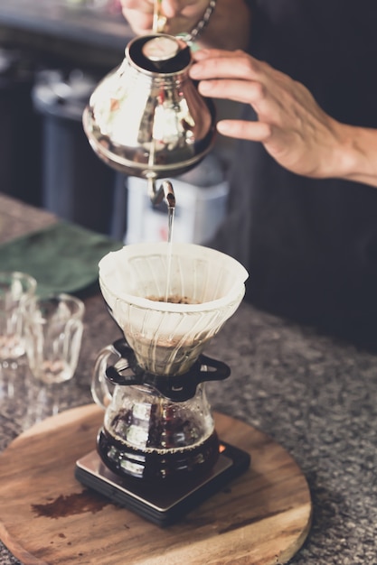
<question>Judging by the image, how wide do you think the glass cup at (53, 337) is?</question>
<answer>5.5 cm</answer>
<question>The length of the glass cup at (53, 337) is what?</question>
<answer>8.9 cm</answer>
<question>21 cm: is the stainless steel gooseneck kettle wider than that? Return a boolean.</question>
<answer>False</answer>
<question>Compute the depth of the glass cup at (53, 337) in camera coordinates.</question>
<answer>128.2 cm</answer>
